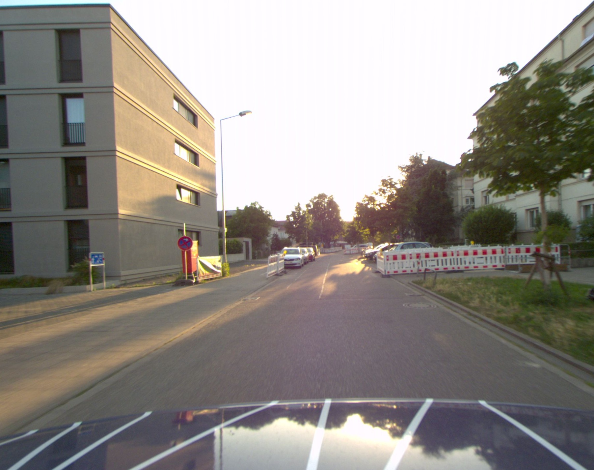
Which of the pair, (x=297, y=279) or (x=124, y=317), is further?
(x=297, y=279)

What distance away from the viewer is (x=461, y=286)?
9036 mm

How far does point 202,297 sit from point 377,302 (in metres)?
5.93

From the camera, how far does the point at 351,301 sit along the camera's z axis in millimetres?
8337

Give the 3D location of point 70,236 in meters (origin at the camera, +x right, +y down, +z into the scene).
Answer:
(-10.33, 0.12, 15.15)

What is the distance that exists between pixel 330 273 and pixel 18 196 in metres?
15.1

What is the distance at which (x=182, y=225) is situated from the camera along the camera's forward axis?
2050 centimetres

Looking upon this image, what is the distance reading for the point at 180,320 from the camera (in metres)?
7.42

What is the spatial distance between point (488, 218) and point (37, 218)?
28328mm

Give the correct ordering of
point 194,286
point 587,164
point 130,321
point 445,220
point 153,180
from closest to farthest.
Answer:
point 587,164 → point 130,321 → point 194,286 → point 153,180 → point 445,220

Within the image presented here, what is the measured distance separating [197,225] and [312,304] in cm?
1616

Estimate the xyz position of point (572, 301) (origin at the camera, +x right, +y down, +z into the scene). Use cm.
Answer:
(605, 145, 587)

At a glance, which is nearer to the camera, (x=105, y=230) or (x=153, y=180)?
(x=105, y=230)

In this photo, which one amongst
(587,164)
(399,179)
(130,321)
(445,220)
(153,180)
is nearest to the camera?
(587,164)

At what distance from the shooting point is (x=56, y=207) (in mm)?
15049

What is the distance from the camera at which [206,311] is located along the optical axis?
833 centimetres

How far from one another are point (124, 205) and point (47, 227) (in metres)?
3.38

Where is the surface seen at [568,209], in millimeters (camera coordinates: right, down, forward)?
(19198, -1782, 19260)

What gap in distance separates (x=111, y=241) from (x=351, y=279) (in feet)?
36.4

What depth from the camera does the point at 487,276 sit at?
11442 mm

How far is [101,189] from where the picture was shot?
14.8 metres

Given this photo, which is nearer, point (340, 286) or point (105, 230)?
point (340, 286)

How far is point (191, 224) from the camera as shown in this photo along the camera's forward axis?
2178 cm
